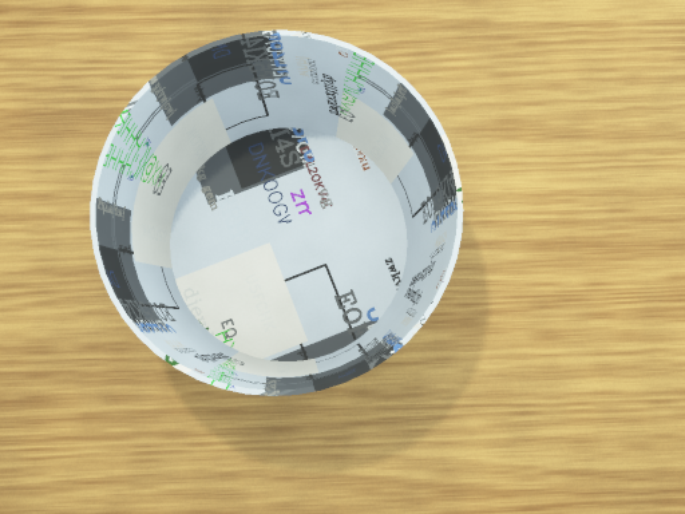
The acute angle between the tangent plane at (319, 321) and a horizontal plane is 0°.
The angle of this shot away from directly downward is 9°.
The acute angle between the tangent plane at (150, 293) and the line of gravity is 10°.
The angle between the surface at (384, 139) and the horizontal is 80°.
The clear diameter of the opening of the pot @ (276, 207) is 0.123 m.
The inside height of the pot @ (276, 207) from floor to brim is 0.070 m.
